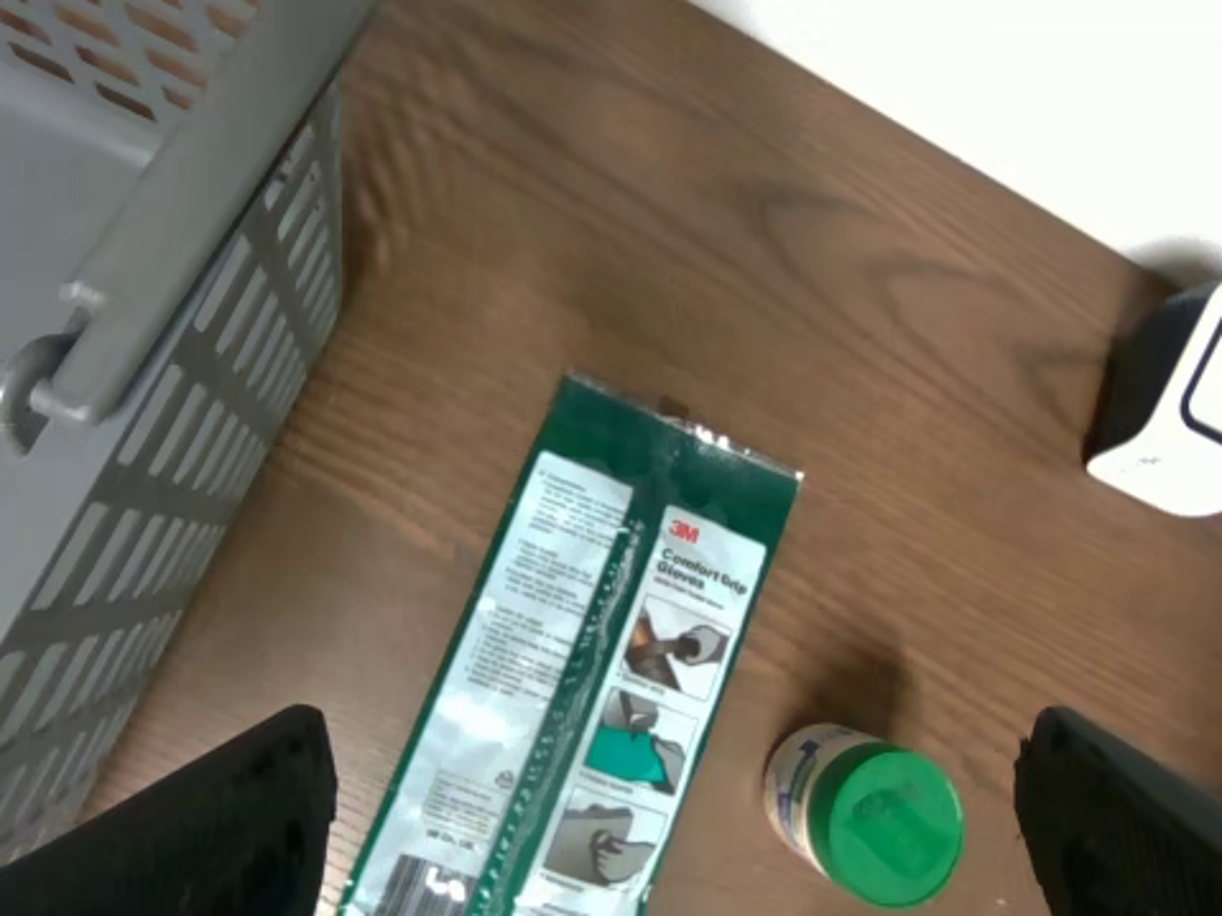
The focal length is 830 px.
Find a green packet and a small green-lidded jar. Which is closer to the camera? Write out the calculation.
Green packet: pixel (557, 741), depth ≈ 39.5 cm
Small green-lidded jar: pixel (863, 805), depth ≈ 35.8 cm
Compare the depths: 35.8 < 39.5
Closer: small green-lidded jar
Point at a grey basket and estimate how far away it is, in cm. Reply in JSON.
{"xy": [98, 279], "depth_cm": 13.6}
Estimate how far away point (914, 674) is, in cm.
46.2
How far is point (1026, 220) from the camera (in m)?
0.53
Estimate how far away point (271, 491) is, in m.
0.39
